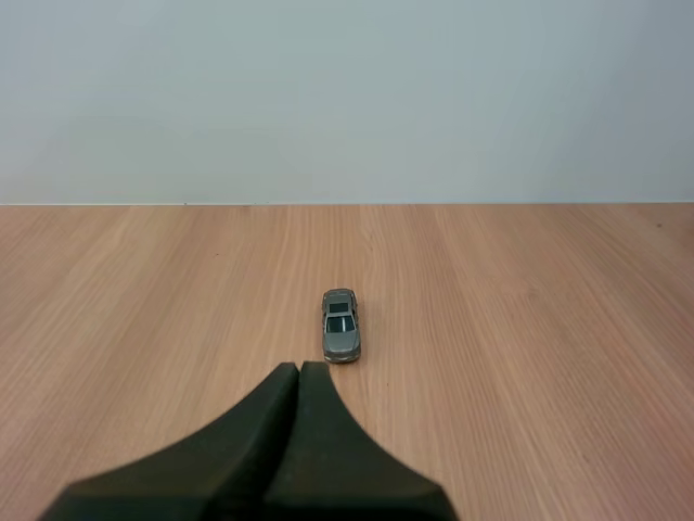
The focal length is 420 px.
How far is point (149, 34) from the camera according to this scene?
38.2cm

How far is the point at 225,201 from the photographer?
487 mm

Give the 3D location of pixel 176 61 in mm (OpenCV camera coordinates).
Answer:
(-165, -194, 396)

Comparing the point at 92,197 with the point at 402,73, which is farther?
the point at 92,197

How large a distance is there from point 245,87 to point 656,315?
418 mm

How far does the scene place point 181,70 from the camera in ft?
1.317

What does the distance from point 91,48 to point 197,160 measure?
5.30 inches

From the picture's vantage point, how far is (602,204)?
19.37 inches

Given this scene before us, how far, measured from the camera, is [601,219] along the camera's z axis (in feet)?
1.518

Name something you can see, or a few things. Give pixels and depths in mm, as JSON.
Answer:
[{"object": "small grey car", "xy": [339, 323], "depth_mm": 297}]

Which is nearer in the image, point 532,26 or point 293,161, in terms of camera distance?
point 532,26

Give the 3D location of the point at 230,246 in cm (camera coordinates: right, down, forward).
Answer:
(-11.7, -1.8, 41.4)

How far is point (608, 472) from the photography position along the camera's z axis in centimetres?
22.9

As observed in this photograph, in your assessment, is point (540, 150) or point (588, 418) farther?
point (540, 150)

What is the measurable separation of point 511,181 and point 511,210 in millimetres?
32

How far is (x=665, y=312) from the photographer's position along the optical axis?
338mm

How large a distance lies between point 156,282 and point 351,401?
209mm

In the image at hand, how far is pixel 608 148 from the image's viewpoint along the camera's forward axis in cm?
45.7
